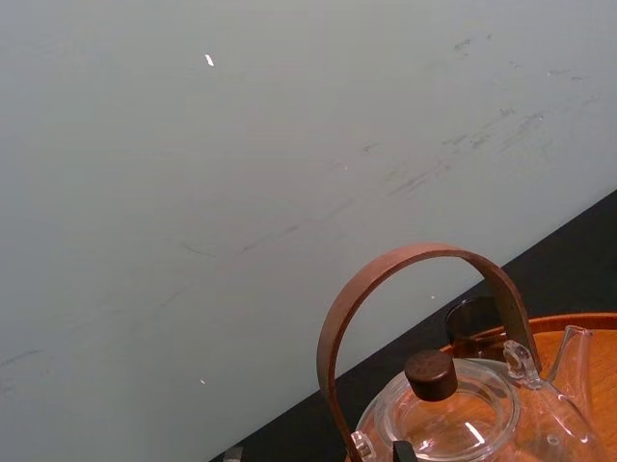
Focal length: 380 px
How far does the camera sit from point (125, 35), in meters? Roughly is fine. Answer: 0.32 m.
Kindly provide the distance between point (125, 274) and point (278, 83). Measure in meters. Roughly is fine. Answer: 0.23 m.
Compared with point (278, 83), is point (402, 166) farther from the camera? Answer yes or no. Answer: Yes.
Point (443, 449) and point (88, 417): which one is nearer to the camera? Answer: Point (443, 449).
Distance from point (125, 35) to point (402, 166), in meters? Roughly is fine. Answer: 0.29 m.
